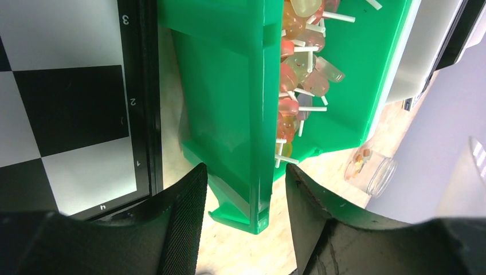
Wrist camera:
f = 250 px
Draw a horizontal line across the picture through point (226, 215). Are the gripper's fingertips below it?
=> Nope.
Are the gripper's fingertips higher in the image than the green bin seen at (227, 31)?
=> Nope.
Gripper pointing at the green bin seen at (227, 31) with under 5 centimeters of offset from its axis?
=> nope
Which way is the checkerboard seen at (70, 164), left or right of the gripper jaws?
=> My answer: left.
